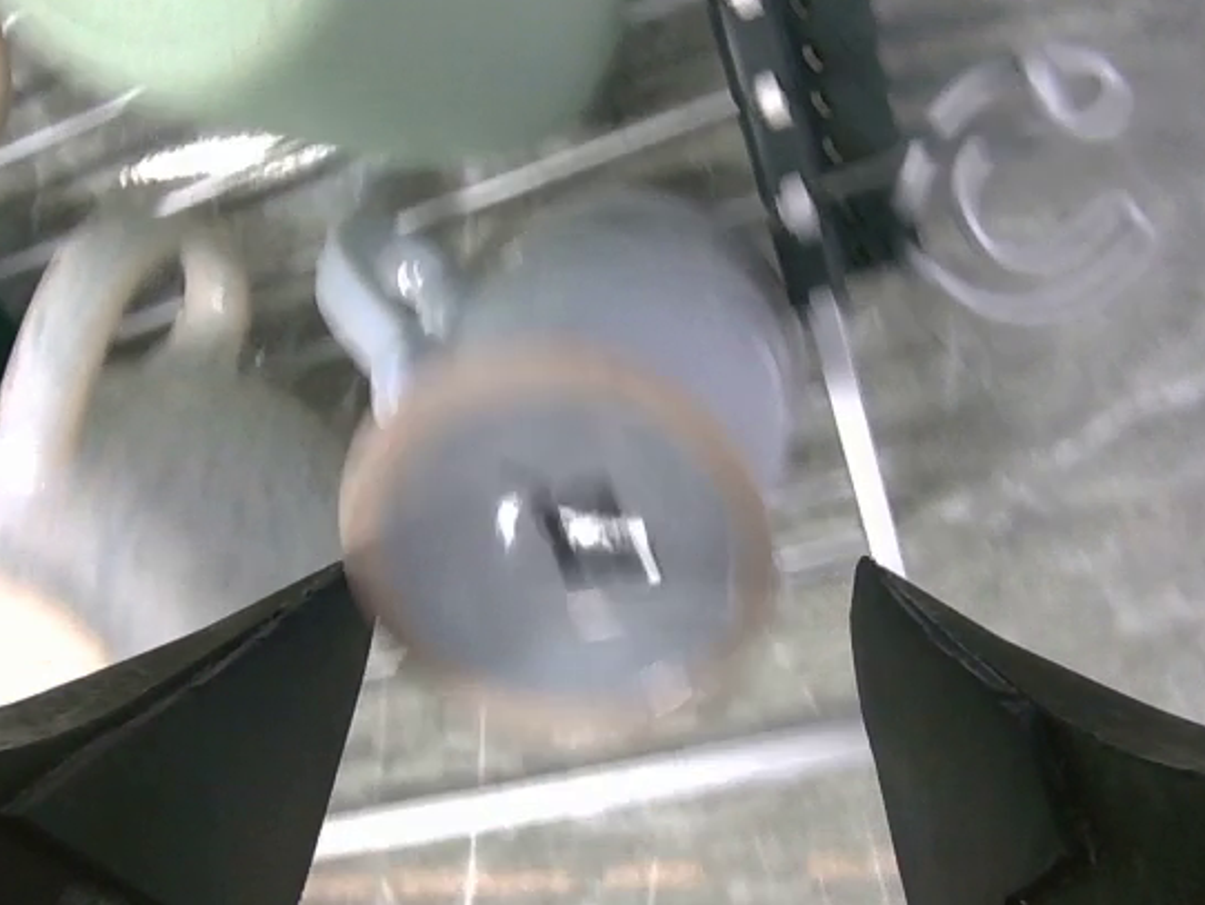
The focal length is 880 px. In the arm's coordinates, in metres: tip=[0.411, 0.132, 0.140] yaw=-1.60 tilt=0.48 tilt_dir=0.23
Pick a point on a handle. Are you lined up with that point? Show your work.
Handle: pixel (90, 283)
Going straight down, the gripper lands at: (605, 586)
Error right in the picture ≈ -0.101 m
Error up in the picture ≈ 0.045 m
Picture right, in the arm's axes = (cos(yaw), sin(yaw)) = (cos(-1.60), sin(-1.60)) = (-0.029, -1.000)
Picture up, in the arm's axes = (-sin(yaw), cos(yaw)) = (1.000, -0.029)
Move = error right × picture right + error up × picture up = -0.101 × (-0.029, -1.000) + 0.045 × (1.000, -0.029) = (0.048, 0.100) m
Target = tip + move = (0.411, 0.132) + (0.048, 0.100) = (0.459, 0.232) m
Distance to move = √(0.048² + 0.100²) = 0.111 m
Lined up (within 0.02 m)? 0.111 ≥ 0.02, so no
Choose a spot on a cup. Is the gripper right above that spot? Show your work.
Cup: pixel (401, 54)
Going straight down, the gripper lands at: (605, 586)
Error right in the picture ≈ -0.023 m
Error up in the picture ≈ 0.082 m
Picture right, in the arm's axes = (cos(yaw), sin(yaw)) = (cos(-1.60), sin(-1.60)) = (-0.029, -1.000)
Picture up, in the arm's axes = (-sin(yaw), cos(yaw)) = (1.000, -0.029)
Move = error right × picture right + error up × picture up = -0.023 × (-0.029, -1.000) + 0.082 × (1.000, -0.029) = (0.083, 0.021) m
Target = tip + move = (0.411, 0.132) + (0.083, 0.021) = (0.494, 0.153) m
Distance to move = √(0.083² + 0.021²) = 0.086 m
Lined up (within 0.02 m)? 0.086 ≥ 0.02, so no
